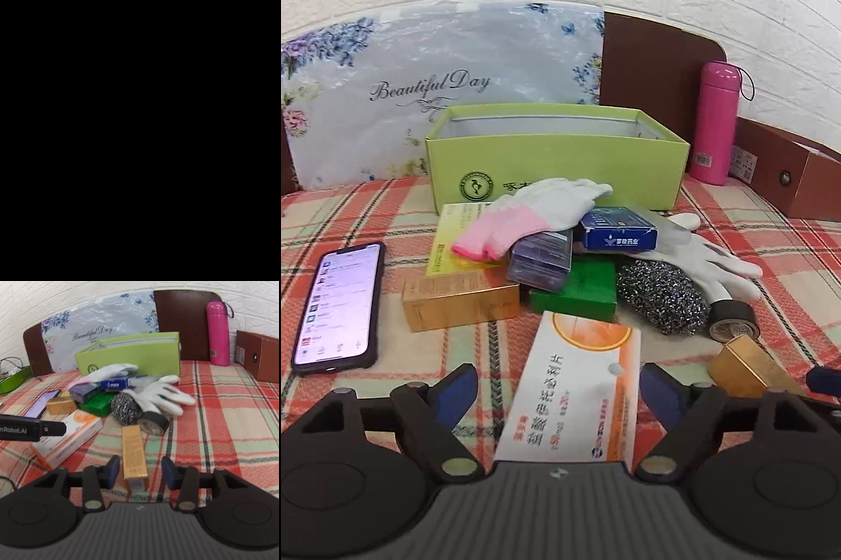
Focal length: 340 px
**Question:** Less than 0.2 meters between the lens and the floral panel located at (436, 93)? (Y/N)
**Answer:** N.

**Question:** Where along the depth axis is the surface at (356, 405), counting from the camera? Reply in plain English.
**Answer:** About 0.076 meters.

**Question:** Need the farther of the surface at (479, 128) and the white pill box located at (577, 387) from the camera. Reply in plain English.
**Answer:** The surface at (479, 128) is farther.

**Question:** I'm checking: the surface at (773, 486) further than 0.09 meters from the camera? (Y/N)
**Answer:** N.

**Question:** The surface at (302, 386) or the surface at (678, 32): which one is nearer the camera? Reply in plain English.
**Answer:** That would be the surface at (302, 386).

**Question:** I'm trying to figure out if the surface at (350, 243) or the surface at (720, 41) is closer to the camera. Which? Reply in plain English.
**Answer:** Looks like the surface at (350, 243).

